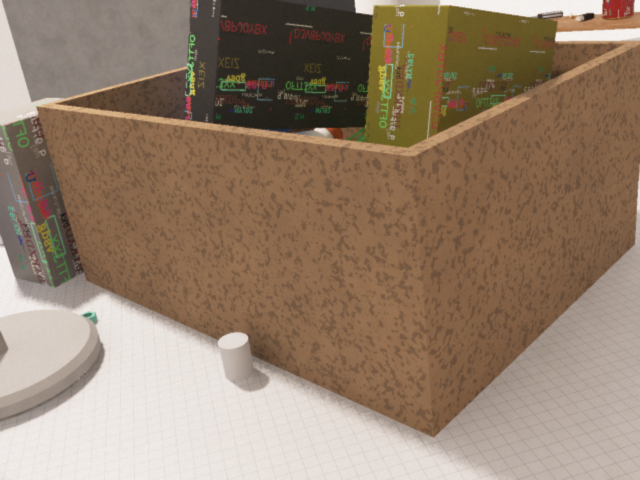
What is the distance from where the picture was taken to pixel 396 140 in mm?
463

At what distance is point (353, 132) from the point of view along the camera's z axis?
753 millimetres

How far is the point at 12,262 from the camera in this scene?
684 millimetres

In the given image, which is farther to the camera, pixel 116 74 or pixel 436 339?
pixel 116 74

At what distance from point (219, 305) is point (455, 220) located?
0.210 meters

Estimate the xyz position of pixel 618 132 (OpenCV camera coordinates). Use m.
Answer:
(0.223, -0.080, 0.518)

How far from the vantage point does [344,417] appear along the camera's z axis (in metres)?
0.428

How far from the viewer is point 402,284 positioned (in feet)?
1.219

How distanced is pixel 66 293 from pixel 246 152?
1.024 ft

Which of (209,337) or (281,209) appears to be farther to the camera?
(209,337)

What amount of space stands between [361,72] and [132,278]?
263mm

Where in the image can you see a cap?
(236,356)

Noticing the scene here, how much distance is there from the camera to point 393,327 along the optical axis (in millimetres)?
389

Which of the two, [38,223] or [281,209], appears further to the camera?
[38,223]

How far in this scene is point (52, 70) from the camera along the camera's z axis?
2.627 metres

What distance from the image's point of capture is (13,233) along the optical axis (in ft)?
2.168

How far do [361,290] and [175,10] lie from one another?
2.508 m

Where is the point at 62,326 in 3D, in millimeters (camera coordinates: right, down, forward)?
(-203, 68, 547)
